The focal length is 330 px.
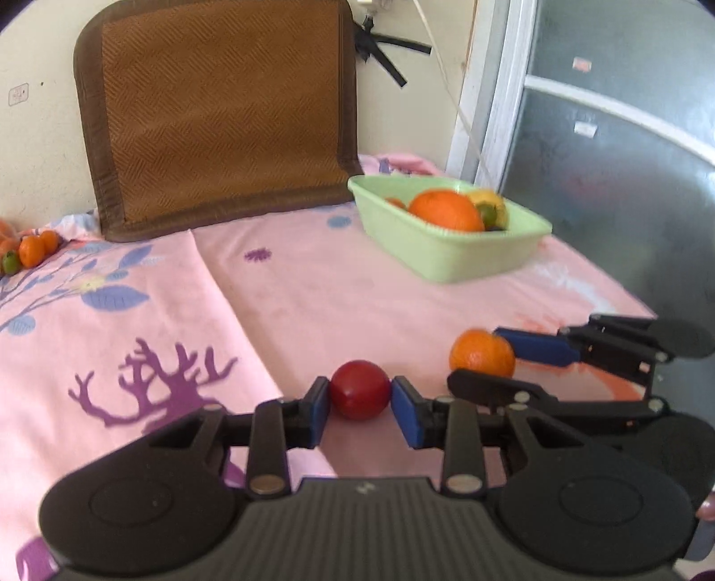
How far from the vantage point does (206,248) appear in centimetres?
27.4

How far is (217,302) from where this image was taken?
20.8 centimetres

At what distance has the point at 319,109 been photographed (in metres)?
0.40

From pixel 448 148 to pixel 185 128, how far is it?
498mm

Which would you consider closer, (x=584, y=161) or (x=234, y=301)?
(x=234, y=301)

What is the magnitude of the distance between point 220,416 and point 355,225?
0.30 metres

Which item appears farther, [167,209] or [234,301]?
[167,209]

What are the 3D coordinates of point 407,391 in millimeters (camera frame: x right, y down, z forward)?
(16, 33, 125)

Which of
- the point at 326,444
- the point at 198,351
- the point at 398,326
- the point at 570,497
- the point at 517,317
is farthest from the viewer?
the point at 517,317

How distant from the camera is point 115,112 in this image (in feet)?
0.85

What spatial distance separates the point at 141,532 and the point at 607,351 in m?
0.20

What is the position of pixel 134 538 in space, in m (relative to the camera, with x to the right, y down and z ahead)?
(-0.040, 0.040, 0.036)

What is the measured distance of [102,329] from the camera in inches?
6.85

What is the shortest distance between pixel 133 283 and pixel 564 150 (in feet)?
2.00

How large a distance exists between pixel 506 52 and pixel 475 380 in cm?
62.1

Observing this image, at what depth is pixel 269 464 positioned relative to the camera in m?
0.07

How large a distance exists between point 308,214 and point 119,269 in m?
0.21

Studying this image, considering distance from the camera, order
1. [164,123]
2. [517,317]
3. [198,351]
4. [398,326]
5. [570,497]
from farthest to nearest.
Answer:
[164,123] → [517,317] → [398,326] → [198,351] → [570,497]

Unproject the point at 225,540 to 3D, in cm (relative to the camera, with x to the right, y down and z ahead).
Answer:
(-2.4, 3.9, 4.2)

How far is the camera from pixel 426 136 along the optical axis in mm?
567

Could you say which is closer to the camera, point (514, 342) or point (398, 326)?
point (514, 342)

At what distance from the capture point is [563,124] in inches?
16.43

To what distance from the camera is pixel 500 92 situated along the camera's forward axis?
0.49 m
